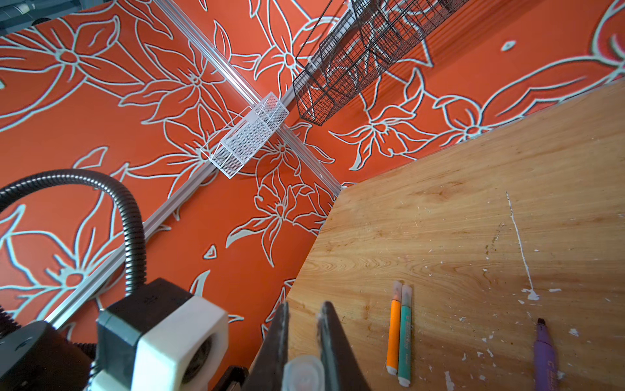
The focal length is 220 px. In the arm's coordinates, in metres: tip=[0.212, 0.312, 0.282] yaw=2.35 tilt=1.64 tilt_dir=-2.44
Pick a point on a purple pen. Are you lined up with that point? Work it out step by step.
Purple pen: pixel (545, 365)
Spot straight below the gripper: (302, 314)
Gap right in the image ≈ 0.062 m
Gap up in the image ≈ 0.070 m (measured in the arm's xy plane; from this camera angle, the point appears below the landing spot)
Image right, in the arm's axes = (cos(yaw), sin(yaw)) = (cos(2.35), sin(2.35)) = (-0.703, 0.711)
Image up, in the arm's axes = (-sin(yaw), cos(yaw)) = (-0.711, -0.703)
Move = gap right × image right + gap up × image up = 0.062 × (-0.703, 0.711) + 0.070 × (-0.711, -0.703) = (-0.093, -0.005) m
New position = tip + move = (0.212, 0.312) + (-0.093, -0.005) = (0.119, 0.307) m
Distance to move = √((-0.093)² + (-0.005)²) = 0.093 m
Lined up (within 0.02 m)? 0.093 ≥ 0.02, so no
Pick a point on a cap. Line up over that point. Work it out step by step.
Cap: pixel (302, 378)
Spot straight below the gripper: (302, 314)
Gap right in the image ≈ 0.007 m
Gap up in the image ≈ -0.028 m
Image right, in the arm's axes = (cos(yaw), sin(yaw)) = (cos(2.35), sin(2.35)) = (-0.703, 0.711)
Image up, in the arm's axes = (-sin(yaw), cos(yaw)) = (-0.711, -0.703)
Move = gap right × image right + gap up × image up = 0.007 × (-0.703, 0.711) + (-0.028) × (-0.711, -0.703) = (0.015, 0.025) m
New position = tip + move = (0.212, 0.312) + (0.015, 0.025) = (0.227, 0.337) m
Distance to move = √(0.015² + 0.025²) = 0.029 m
Lined up already (within 0.02 m)? 0.029 ≥ 0.02, so no
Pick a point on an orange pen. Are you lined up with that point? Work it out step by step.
Orange pen: pixel (395, 304)
Spot straight below the gripper: (302, 314)
Gap right in the image ≈ -0.049 m (measured in the arm's xy plane; from this camera angle, the point appears right of the landing spot)
Gap up in the image ≈ 0.211 m
Image right, in the arm's axes = (cos(yaw), sin(yaw)) = (cos(2.35), sin(2.35)) = (-0.703, 0.711)
Image up, in the arm's axes = (-sin(yaw), cos(yaw)) = (-0.711, -0.703)
Move = gap right × image right + gap up × image up = -0.049 × (-0.703, 0.711) + 0.211 × (-0.711, -0.703) = (-0.116, -0.183) m
New position = tip + move = (0.212, 0.312) + (-0.116, -0.183) = (0.096, 0.129) m
Distance to move = √((-0.116)² + (-0.183)²) = 0.217 m
Lined up (within 0.02 m)? 0.217 ≥ 0.02, so no
